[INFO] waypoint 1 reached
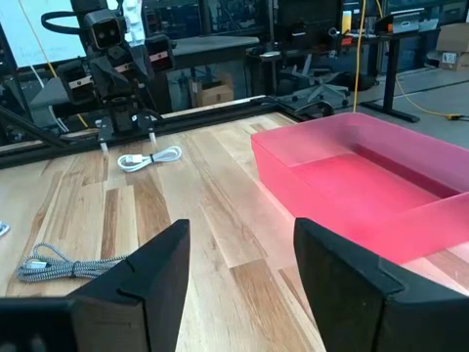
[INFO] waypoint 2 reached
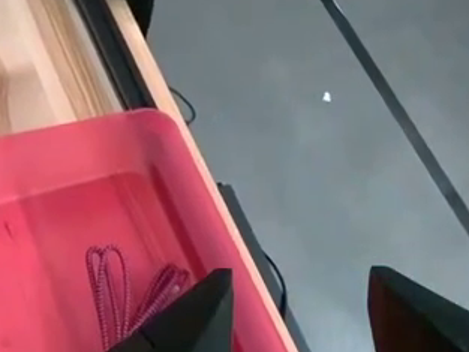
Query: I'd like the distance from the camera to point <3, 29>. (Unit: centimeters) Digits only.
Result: 39.8
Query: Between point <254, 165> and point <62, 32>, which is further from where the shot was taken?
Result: point <254, 165>
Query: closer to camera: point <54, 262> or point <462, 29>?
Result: point <54, 262>
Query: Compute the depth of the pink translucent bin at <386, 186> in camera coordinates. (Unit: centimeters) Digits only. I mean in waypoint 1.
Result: 44.2
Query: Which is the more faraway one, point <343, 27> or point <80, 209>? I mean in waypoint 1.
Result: point <343, 27>
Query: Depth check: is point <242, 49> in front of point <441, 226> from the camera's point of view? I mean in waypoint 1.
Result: no
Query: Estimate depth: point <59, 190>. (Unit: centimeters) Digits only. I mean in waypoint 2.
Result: 34.9
